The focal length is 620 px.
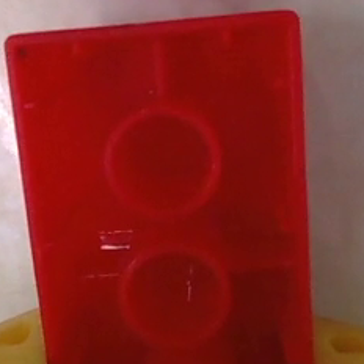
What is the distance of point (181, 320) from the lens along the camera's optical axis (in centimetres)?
7.4

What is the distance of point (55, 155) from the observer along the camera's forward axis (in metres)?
0.07

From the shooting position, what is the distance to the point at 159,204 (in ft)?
0.23

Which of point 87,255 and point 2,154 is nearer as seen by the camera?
point 87,255

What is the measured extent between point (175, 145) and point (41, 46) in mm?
19

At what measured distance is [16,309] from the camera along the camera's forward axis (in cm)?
10.4

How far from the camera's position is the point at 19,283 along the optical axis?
0.10 metres

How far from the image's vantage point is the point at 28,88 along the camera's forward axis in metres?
0.07

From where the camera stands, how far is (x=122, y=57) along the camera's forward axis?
6.8 centimetres

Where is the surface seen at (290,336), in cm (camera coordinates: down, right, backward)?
(1.8, 1.3, -7.5)

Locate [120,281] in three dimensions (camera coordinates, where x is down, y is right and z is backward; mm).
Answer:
(11, -7, -74)

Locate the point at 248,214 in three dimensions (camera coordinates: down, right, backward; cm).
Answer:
(0.4, 0.8, -7.2)

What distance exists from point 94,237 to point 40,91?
0.02 meters

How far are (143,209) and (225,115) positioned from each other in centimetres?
1.4

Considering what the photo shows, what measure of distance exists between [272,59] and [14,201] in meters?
0.05

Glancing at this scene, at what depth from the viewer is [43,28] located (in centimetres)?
9.3

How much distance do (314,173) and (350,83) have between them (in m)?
0.01

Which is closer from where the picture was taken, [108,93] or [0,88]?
[108,93]

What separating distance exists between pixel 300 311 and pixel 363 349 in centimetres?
1.3

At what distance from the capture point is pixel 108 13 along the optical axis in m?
0.09
